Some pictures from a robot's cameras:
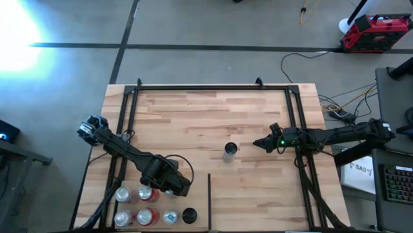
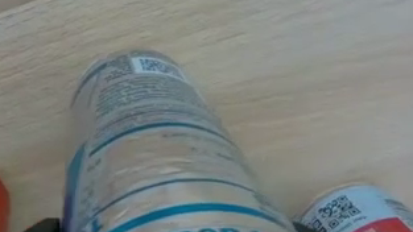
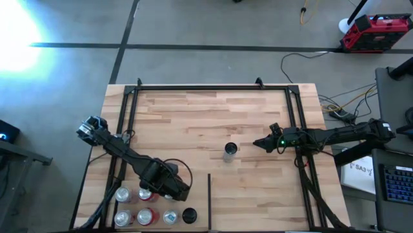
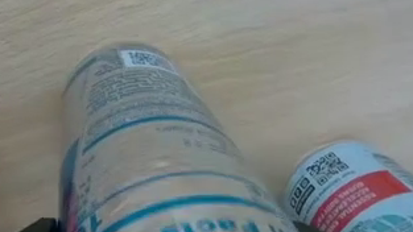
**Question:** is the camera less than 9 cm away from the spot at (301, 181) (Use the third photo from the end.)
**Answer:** nope

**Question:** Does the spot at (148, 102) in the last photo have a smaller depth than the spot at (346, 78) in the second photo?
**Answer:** yep

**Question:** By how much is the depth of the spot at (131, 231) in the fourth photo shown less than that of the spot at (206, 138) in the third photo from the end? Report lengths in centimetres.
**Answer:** 3.6 cm

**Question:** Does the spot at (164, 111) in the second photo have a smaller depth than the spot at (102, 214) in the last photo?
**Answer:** nope

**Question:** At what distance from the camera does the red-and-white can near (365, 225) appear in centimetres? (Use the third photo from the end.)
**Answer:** 19.4 cm

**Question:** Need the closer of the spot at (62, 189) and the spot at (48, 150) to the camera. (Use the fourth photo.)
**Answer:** the spot at (62, 189)

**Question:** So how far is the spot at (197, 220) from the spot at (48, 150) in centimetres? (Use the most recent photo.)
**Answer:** 12.7 cm

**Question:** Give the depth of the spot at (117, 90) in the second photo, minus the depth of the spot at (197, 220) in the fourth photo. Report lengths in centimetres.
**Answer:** 6.4 cm

